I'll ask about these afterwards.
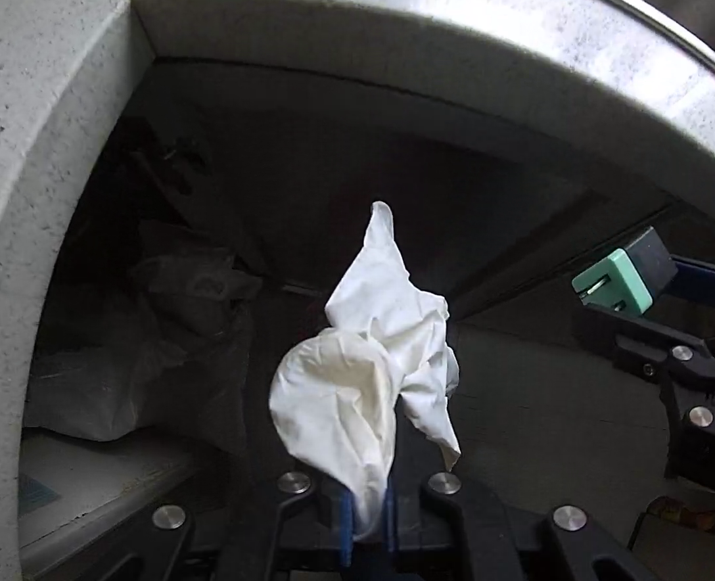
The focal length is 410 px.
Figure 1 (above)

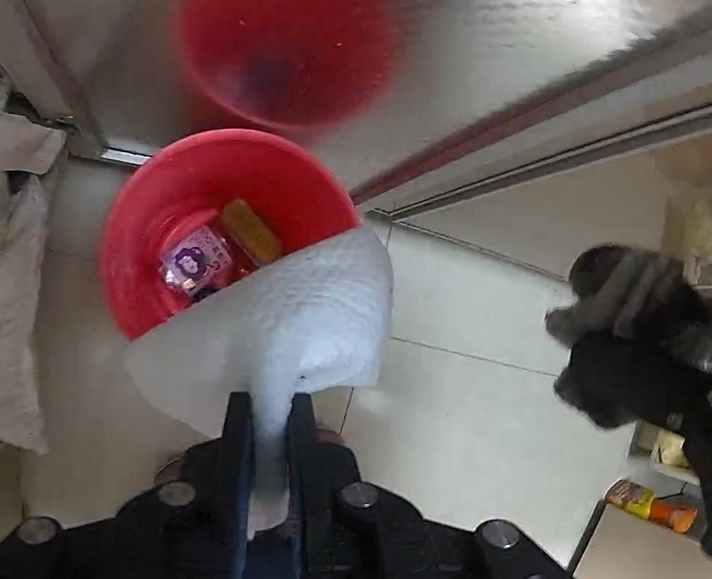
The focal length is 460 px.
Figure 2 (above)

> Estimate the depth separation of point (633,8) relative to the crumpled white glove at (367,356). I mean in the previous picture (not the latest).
63 millimeters
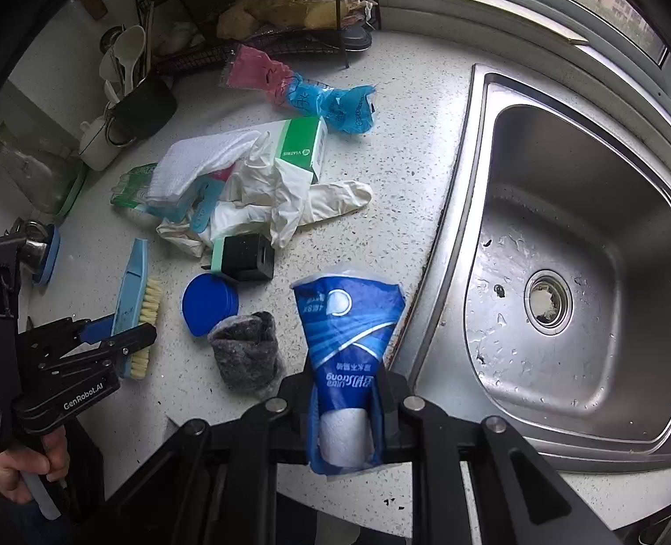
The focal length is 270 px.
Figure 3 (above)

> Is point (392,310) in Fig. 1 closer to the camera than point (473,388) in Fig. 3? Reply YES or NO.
YES
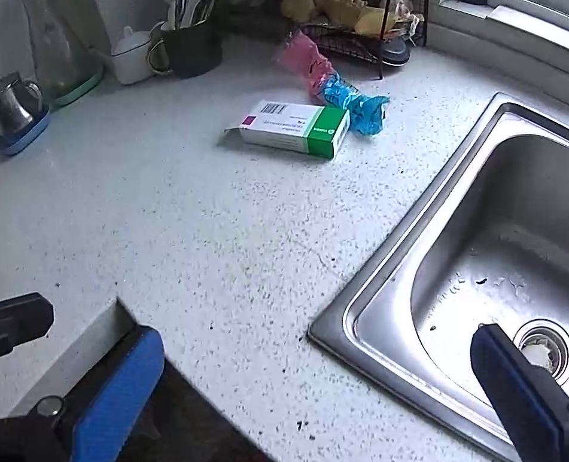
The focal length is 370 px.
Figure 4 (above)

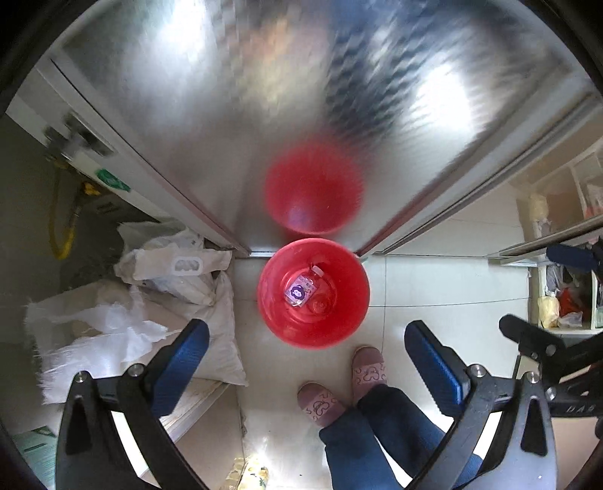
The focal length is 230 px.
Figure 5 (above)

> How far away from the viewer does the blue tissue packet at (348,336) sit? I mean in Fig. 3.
88 millimeters
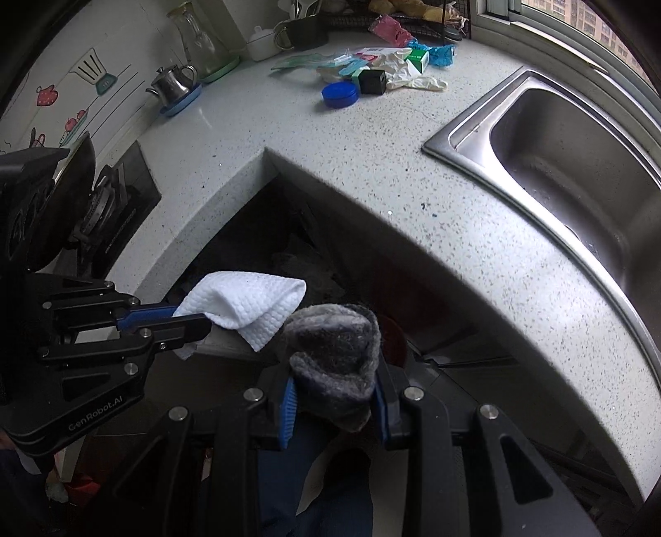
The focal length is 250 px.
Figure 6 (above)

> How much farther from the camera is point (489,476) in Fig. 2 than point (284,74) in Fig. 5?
657 millimeters
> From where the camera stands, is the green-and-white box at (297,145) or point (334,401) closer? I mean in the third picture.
point (334,401)
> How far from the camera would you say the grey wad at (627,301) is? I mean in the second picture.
94 millimeters
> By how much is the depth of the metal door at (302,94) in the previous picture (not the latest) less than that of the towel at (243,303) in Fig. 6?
29 millimeters
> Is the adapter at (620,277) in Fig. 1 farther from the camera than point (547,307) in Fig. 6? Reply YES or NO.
NO
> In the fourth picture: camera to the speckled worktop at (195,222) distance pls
341 millimeters
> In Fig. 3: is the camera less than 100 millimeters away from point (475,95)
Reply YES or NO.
NO
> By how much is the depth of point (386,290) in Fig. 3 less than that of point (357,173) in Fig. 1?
224 millimeters
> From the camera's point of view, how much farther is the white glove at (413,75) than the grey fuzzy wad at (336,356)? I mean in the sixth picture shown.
139 millimeters
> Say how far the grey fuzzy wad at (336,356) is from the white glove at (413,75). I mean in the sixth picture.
347 millimeters
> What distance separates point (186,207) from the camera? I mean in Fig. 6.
263 millimeters
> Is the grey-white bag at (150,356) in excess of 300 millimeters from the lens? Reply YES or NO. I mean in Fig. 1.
YES
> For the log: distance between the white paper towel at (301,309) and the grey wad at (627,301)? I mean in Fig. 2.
85 millimeters
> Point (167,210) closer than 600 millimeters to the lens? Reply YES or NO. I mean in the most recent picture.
YES
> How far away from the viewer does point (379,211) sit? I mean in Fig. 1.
138 millimeters
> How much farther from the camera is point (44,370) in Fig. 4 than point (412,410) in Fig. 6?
196 millimeters
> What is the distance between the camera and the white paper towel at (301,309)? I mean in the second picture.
123 millimeters
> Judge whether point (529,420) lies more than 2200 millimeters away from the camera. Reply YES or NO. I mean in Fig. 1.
NO
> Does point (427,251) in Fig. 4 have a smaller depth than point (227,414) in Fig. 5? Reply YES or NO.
YES
